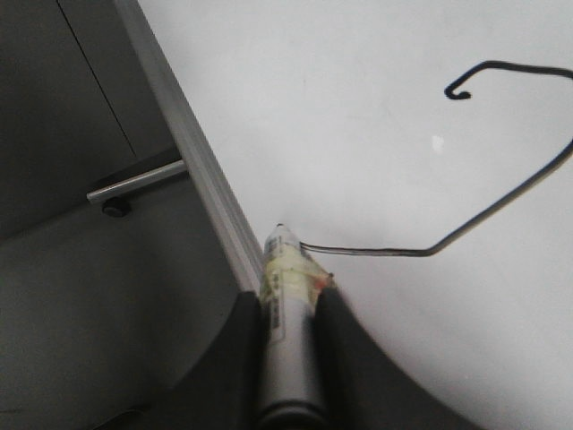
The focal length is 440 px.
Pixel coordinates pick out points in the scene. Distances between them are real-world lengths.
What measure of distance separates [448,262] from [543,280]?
1.16 inches

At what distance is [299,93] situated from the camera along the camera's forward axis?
209mm

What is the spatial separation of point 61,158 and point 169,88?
3.289 ft

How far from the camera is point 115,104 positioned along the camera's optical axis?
1.057m

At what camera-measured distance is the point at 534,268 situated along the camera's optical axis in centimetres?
13.7

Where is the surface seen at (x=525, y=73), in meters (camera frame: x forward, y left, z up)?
(0.144, -0.077, 0.043)

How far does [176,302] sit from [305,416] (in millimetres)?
1114

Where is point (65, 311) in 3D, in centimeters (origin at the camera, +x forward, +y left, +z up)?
(114.2, 57.9, -27.3)

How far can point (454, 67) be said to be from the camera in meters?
0.160

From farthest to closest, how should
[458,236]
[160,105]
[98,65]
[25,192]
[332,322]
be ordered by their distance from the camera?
[25,192], [98,65], [160,105], [458,236], [332,322]

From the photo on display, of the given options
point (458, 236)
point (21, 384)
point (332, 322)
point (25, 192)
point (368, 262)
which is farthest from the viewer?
point (25, 192)

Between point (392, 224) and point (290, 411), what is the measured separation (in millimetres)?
106

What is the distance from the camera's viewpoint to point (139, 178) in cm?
124.2

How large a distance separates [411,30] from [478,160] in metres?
0.060

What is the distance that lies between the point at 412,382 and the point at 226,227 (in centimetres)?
16.4

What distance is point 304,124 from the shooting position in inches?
8.07

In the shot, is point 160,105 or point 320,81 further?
point 160,105

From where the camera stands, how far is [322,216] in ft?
0.631

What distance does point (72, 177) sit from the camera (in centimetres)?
120.9

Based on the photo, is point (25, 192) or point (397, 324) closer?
point (397, 324)

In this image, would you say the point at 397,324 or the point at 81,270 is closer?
the point at 397,324

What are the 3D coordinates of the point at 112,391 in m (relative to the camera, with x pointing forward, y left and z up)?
(1.023, 0.411, -0.430)

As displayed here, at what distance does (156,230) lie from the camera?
1236 millimetres
